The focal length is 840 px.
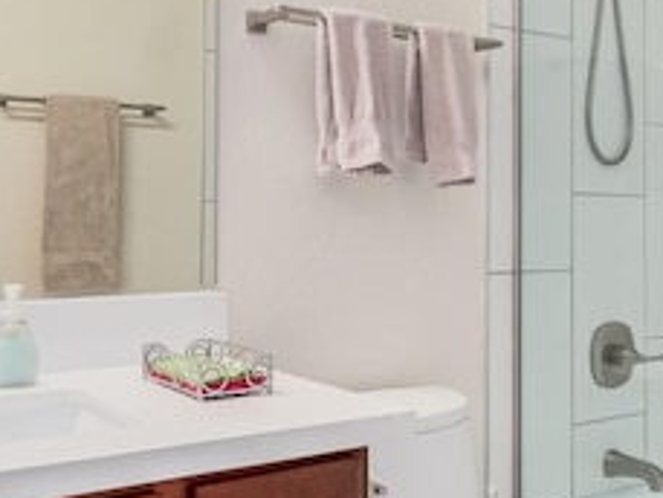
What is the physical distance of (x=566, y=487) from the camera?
2.17 meters

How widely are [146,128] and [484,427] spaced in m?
1.13

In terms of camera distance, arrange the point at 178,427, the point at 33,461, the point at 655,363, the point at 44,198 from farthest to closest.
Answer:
1. the point at 655,363
2. the point at 44,198
3. the point at 178,427
4. the point at 33,461

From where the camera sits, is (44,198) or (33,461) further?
(44,198)

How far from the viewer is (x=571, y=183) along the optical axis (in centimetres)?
215

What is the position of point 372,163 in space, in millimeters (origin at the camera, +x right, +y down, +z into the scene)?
(76, -174, 1694)

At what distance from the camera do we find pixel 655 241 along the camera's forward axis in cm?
212

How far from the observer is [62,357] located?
57.2 inches

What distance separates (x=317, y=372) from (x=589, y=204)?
2.74 ft

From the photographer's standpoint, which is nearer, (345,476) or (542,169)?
(345,476)

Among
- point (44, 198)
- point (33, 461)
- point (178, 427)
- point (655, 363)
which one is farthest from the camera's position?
point (655, 363)

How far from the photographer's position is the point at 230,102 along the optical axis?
5.51ft

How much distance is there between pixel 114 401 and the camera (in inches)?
49.7

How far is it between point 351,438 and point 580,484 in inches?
46.4

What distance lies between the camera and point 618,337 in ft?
7.09

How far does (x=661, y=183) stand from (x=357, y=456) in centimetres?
124

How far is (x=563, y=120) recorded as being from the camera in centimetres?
215

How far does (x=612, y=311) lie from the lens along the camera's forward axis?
2.16 meters

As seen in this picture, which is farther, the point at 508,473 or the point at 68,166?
the point at 508,473

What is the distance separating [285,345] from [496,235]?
67cm

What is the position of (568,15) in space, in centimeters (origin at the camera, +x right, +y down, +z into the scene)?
(59, -59, 214)

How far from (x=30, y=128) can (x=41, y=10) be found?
215 millimetres

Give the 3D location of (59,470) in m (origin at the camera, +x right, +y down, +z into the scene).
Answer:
(-0.31, 0.25, 0.93)
